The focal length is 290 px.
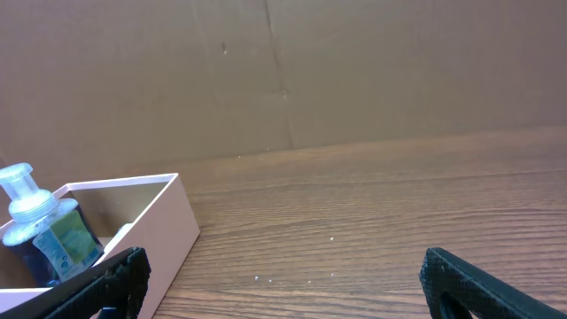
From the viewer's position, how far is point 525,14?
18.50 inches

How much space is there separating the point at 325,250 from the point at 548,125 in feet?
1.712

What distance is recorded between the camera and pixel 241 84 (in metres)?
0.601

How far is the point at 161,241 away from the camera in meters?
0.333

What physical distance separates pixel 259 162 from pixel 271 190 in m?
0.123

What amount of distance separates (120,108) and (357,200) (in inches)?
22.71

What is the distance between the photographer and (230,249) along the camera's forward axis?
15.25 inches

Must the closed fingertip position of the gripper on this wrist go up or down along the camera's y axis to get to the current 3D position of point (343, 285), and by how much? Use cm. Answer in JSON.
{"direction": "down", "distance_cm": 10.1}

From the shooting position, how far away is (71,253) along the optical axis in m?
0.360

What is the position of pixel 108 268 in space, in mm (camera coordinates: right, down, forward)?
(-46, 30, 76)

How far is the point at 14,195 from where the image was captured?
327 millimetres

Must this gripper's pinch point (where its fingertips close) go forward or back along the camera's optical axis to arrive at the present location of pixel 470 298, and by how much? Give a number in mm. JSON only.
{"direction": "back", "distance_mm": 24}

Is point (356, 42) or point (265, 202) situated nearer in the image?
point (265, 202)

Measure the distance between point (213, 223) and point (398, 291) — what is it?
0.278 metres

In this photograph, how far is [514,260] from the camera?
0.964 feet

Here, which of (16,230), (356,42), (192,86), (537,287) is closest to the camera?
(537,287)

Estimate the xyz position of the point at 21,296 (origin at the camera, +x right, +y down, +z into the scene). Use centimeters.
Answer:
(-22.3, 11.9, 24.5)

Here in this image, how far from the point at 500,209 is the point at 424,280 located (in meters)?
0.356

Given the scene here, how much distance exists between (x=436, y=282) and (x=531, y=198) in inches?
15.74

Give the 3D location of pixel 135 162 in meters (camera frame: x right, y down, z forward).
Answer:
(-0.374, 0.011, 0.738)

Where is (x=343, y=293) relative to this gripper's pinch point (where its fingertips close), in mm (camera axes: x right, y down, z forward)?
(65, 105, 201)

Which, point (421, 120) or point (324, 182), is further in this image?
point (421, 120)

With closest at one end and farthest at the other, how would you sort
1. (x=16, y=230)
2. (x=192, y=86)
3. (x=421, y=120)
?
(x=16, y=230), (x=421, y=120), (x=192, y=86)

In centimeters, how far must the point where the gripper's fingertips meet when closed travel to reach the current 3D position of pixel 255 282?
26.0

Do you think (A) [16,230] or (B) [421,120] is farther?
(B) [421,120]

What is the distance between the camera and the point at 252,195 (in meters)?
0.505

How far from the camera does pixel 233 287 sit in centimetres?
32.8
